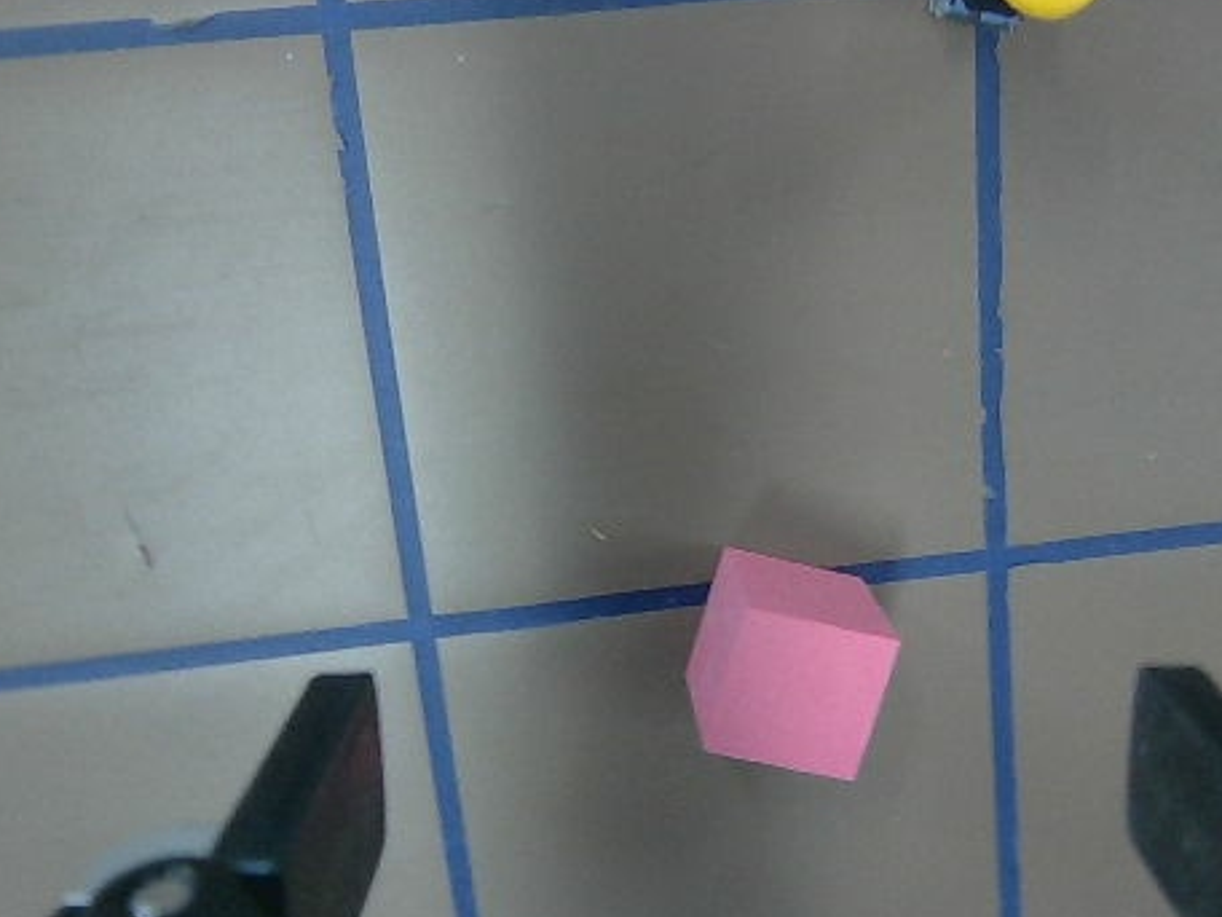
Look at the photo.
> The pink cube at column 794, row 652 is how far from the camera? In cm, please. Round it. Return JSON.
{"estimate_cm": 45}
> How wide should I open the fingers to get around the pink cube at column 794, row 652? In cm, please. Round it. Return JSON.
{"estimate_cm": 8}
